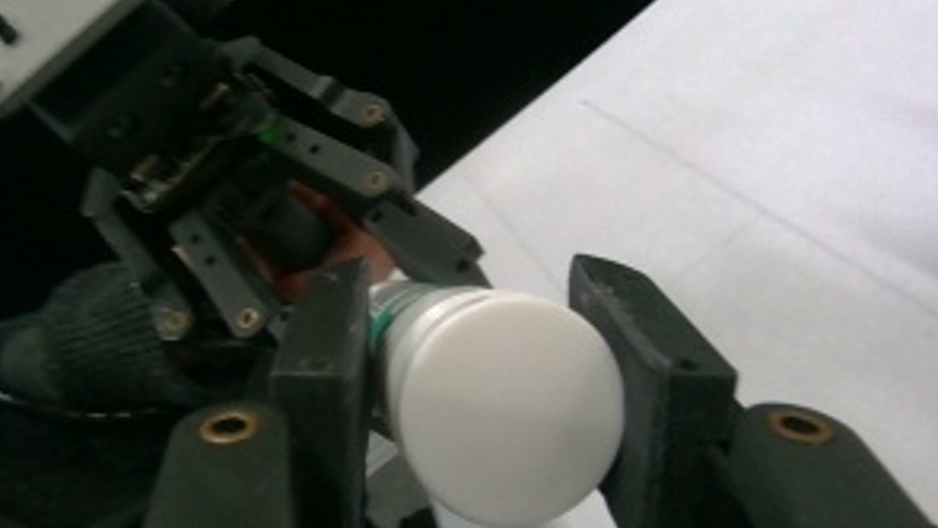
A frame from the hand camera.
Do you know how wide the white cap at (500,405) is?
2.9 cm
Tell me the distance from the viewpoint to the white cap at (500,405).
8.1 cm
